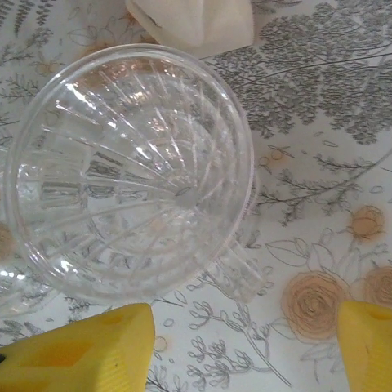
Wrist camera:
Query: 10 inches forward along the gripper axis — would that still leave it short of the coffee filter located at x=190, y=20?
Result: No
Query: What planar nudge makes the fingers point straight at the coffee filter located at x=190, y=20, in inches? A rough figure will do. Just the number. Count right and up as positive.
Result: [-1, +3]
